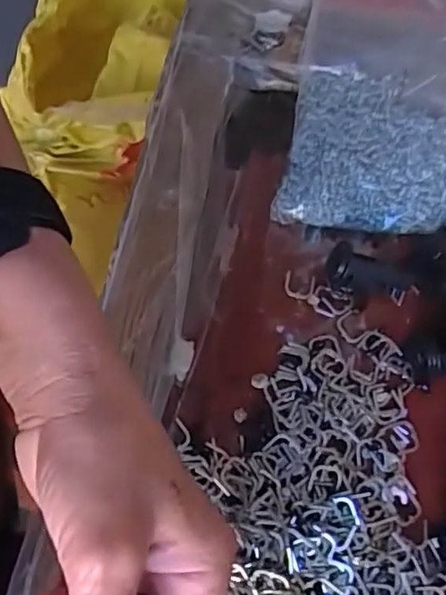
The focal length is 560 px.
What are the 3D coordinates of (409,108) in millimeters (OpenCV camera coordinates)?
(123, -125, 385)

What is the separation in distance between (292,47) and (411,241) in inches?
6.30

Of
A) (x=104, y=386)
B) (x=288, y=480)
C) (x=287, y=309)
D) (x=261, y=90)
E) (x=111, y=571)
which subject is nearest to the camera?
(x=111, y=571)

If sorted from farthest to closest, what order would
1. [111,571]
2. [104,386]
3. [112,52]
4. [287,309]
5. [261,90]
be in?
1. [112,52]
2. [261,90]
3. [287,309]
4. [104,386]
5. [111,571]

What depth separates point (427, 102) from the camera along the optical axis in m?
0.383

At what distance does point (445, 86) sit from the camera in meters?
0.378

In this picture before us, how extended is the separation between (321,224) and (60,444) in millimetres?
251

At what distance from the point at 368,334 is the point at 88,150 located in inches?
34.28

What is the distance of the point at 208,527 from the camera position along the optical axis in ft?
0.570

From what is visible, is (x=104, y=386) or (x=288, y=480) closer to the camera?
(x=104, y=386)

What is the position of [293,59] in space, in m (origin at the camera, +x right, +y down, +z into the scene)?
(0.048, -0.163, 0.400)

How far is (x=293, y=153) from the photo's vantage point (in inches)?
14.88

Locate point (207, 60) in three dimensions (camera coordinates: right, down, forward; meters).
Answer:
(-0.011, -0.162, 0.398)

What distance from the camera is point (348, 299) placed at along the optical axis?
35.6cm

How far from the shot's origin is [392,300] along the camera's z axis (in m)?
0.366

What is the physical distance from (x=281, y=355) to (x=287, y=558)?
0.113 m

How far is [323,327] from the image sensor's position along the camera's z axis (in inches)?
13.64

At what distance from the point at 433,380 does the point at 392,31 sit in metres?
0.239

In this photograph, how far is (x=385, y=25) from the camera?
0.405 meters

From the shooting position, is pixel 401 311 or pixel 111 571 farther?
pixel 401 311

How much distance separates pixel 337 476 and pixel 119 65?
0.936 metres

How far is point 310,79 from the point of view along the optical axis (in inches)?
15.42

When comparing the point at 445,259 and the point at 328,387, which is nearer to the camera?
the point at 328,387
